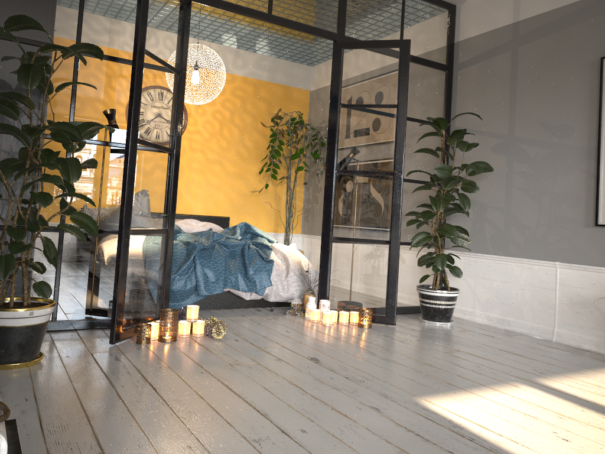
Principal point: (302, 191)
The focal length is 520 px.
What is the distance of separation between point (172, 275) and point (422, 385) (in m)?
2.14

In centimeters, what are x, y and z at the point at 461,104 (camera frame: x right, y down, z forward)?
(152, -82, 500)

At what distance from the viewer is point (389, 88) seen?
14.0 ft

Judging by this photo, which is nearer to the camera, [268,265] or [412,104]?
[268,265]

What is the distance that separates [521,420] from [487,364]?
0.93 m

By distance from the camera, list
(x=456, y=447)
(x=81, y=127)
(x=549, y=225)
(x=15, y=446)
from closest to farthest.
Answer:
(x=15, y=446)
(x=456, y=447)
(x=81, y=127)
(x=549, y=225)

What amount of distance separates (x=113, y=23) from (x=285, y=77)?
12.7 ft

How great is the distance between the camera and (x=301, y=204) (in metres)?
7.31

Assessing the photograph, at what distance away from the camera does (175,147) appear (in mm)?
3636

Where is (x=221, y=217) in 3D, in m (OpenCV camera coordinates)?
(-1.02, 0.33, 6.60)

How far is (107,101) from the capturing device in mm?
3465

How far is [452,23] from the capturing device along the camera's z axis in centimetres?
512

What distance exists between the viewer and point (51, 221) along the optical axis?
10.8 feet

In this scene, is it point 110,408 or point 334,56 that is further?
point 334,56

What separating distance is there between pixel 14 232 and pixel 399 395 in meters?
2.00

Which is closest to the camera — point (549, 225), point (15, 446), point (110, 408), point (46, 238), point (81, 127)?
point (15, 446)

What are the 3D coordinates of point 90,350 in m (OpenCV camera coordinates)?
(-1.18, 0.89, 2.91)

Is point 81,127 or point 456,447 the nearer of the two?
point 456,447

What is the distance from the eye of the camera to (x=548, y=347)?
3.73m

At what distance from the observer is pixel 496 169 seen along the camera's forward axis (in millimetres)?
4582

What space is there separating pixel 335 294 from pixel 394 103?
64.3 inches

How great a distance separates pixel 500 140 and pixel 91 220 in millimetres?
3401

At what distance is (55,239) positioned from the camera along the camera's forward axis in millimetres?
3292
